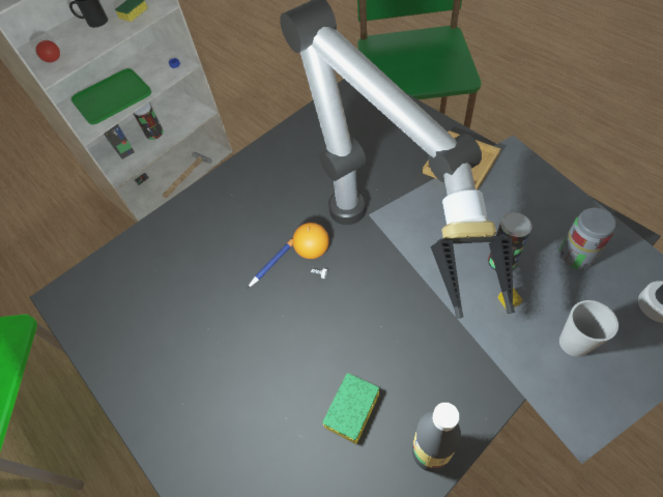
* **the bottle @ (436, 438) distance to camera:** 62.6 cm.
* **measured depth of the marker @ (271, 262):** 99.4 cm.
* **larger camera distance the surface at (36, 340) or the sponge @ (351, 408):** The surface at (36, 340).
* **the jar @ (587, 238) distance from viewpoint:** 85.2 cm.
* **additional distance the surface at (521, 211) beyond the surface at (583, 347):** 22.8 cm.
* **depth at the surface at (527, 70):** 251.6 cm.
